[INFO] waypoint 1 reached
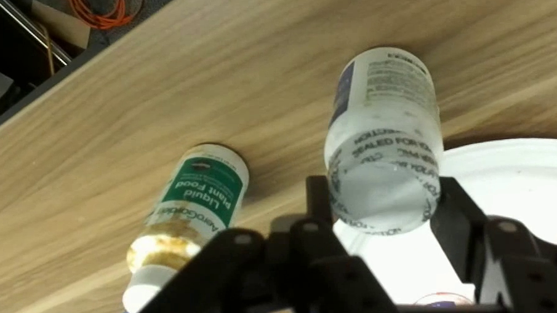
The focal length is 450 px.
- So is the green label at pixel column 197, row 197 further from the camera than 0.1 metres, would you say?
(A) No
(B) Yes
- B
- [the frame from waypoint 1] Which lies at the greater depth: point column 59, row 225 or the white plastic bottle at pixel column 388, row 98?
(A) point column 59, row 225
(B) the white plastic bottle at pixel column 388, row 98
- A
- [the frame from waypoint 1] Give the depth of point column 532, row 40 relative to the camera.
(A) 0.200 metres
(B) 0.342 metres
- A
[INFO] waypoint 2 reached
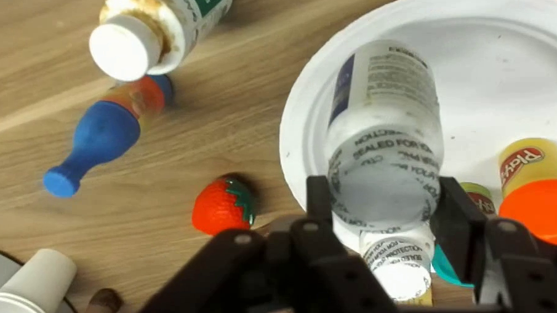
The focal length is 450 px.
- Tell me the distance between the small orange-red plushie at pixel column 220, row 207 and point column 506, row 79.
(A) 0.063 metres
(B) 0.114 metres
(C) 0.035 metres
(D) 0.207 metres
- D
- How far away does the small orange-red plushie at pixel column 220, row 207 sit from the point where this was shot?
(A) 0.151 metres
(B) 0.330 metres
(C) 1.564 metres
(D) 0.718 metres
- B
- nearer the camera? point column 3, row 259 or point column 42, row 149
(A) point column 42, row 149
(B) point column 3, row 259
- A
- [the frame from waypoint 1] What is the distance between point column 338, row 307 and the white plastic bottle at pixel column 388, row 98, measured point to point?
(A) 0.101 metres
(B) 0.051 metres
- A
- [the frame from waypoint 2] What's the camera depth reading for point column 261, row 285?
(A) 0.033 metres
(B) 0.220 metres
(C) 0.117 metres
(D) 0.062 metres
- C
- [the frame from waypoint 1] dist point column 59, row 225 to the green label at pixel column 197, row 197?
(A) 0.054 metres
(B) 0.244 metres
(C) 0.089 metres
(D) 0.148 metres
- D
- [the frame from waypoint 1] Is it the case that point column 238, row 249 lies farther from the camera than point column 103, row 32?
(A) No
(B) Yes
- A
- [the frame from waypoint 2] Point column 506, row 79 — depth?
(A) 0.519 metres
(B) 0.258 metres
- B
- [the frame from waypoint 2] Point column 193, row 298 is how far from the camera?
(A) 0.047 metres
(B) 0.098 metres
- B
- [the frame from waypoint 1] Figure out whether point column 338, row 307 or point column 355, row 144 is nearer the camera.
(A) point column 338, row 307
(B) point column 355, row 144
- A
